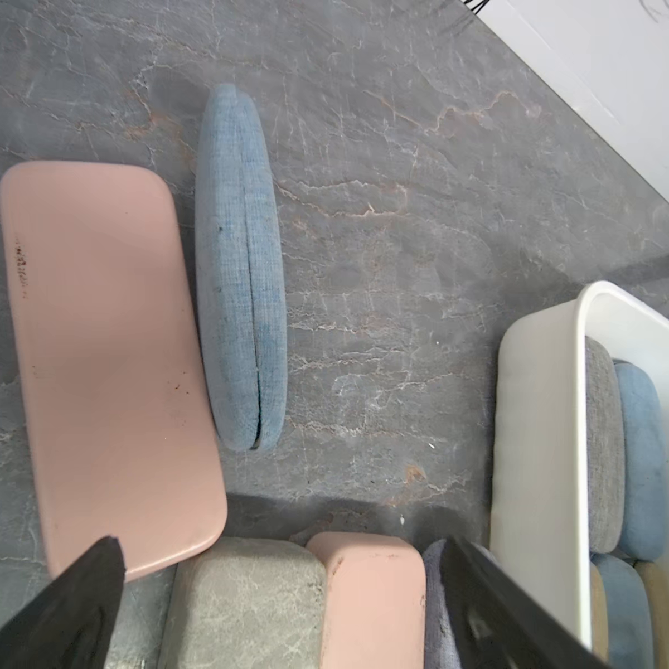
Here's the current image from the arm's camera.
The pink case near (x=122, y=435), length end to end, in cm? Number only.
16.1
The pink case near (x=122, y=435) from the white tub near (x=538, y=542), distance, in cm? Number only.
24.6
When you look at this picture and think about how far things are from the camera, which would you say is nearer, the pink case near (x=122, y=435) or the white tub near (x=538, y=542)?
pink case
